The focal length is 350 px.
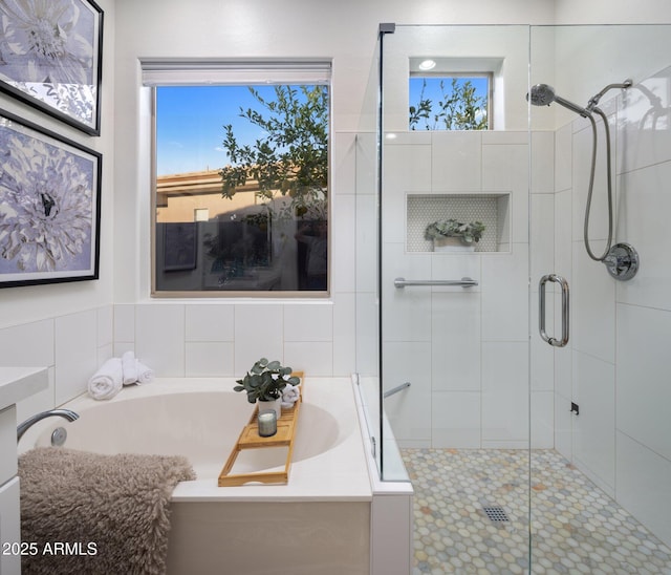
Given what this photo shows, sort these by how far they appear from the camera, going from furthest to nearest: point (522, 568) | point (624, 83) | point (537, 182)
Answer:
point (537, 182) → point (624, 83) → point (522, 568)

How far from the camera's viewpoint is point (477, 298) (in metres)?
1.76

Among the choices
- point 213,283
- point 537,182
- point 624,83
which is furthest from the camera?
point 213,283

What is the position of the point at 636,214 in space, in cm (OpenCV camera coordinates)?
(115, -28, 131)

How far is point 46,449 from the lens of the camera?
1148mm

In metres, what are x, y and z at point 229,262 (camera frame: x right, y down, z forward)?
(-0.62, -0.14, 2.02)

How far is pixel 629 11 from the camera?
4.84ft

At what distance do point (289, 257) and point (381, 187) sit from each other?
92 centimetres

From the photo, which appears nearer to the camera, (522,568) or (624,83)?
(522,568)

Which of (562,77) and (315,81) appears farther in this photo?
(315,81)

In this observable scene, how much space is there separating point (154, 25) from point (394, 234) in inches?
68.2

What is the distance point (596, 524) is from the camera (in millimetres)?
1247

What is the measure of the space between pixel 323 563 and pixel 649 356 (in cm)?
135

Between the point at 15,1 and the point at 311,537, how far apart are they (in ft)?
6.89

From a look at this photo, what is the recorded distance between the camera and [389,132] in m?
1.47

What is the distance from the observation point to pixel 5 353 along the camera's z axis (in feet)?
4.15

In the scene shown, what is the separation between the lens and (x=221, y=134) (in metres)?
2.01

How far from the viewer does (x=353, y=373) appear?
6.29 feet

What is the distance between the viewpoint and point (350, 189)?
1888mm

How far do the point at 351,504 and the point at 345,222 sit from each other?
132cm

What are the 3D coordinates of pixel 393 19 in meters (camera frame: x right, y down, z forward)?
(0.31, -1.44, 1.86)

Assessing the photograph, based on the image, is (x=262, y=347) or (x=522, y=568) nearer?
(x=522, y=568)

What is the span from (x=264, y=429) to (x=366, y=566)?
544 mm
